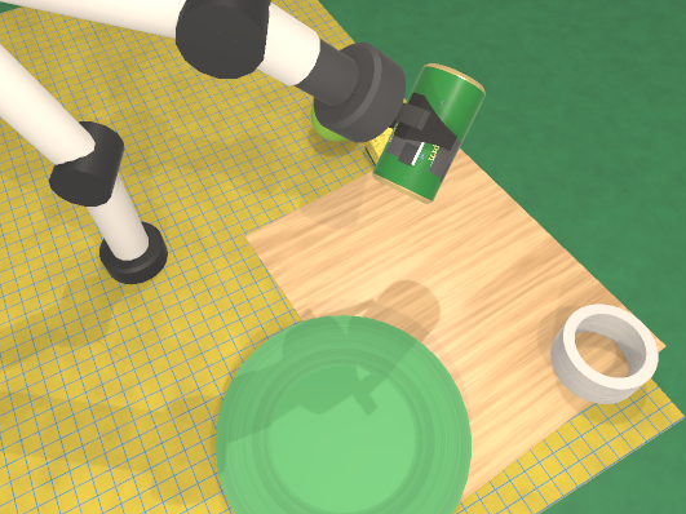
Q: How far does the camera sit from the can at column 430, row 160?
A: That's 557 mm.
Q: Depth-wise, how much farther is the plate at column 343, row 438 than the spot at column 36, row 1?
A: Estimated 249 mm.
Q: Could you check which is nearer to the camera, the spot at column 638, row 54 or the spot at column 623, row 300?
A: Closer: the spot at column 623, row 300
Q: What is the distance between the camera and the spot at column 65, row 100?
A: About 939 mm from the camera.
Q: As seen in the photo, which lies farther from the camera: the spot at column 601, row 88 or the spot at column 623, row 292?
A: The spot at column 601, row 88 lies farther out.
Q: I'd like the distance from the camera to the spot at column 392, row 466.
A: The spot at column 392, row 466 sits about 639 mm away.
Q: Could you tell me how far apart the plate at column 343, row 438 and the can at column 430, row 160 really are?
A: Roughly 313 mm.
Q: Quick check: how far is the spot at column 623, row 300 from the spot at column 623, row 292?
A: They're about 24 mm apart.
